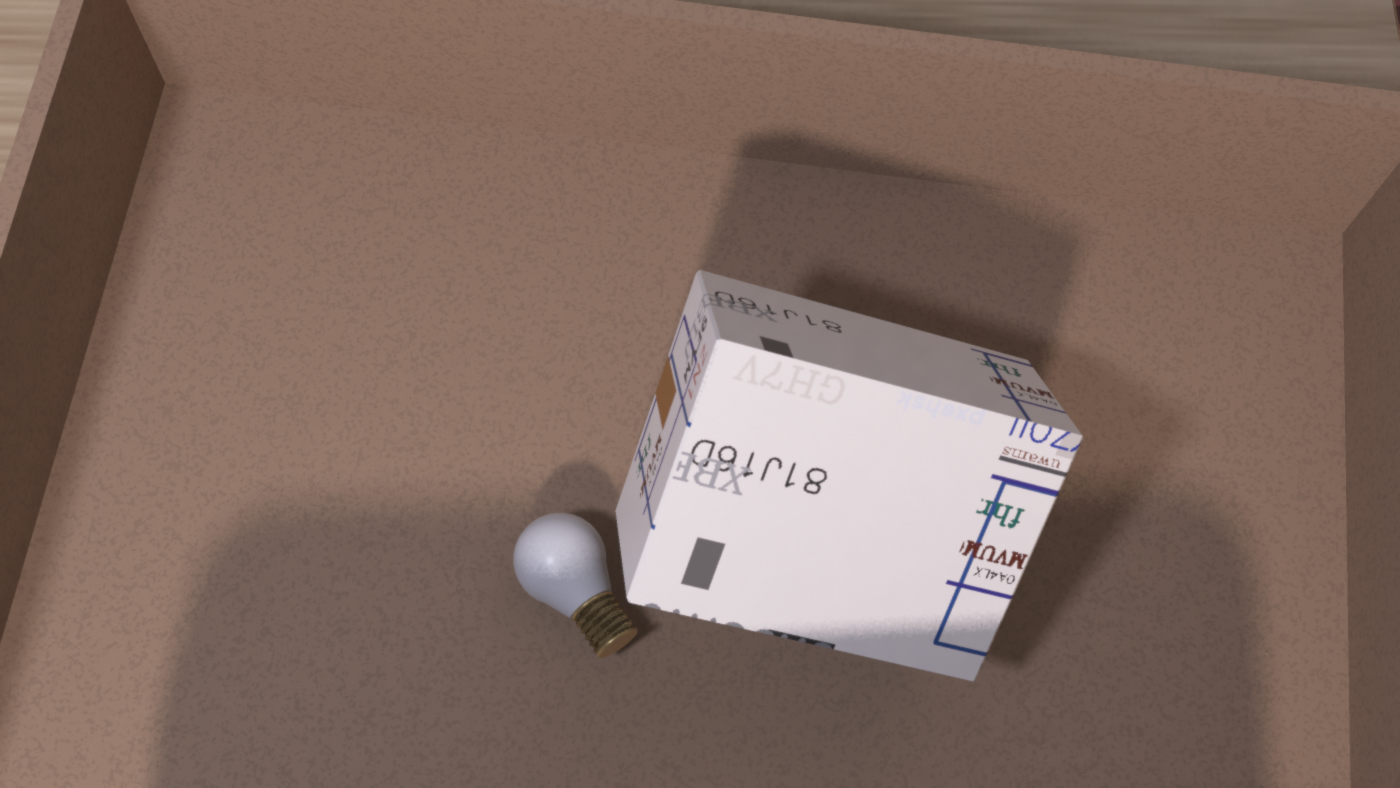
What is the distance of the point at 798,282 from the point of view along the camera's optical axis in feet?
1.785

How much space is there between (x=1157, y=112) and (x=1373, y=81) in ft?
0.402

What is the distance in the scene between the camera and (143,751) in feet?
1.583

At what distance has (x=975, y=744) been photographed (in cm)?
49.0

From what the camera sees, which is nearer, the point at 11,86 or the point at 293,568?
the point at 293,568

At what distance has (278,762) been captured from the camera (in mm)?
482

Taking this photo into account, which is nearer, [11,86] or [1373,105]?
[1373,105]

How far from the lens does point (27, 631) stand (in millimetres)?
495

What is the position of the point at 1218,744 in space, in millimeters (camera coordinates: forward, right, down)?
(492, 148, 100)

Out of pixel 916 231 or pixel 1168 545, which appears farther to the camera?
pixel 916 231

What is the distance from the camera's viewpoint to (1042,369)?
53.5 centimetres

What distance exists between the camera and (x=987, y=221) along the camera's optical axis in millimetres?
554

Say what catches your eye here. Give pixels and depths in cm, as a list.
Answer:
- box [839, 479]: 43.3 cm

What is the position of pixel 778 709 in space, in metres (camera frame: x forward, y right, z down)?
(0.492, 0.022, 0.090)

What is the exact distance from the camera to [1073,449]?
43.6cm

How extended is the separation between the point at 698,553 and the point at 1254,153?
21.9cm

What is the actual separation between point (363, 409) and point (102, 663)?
0.343 ft

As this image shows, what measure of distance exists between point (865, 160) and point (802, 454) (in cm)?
15.6
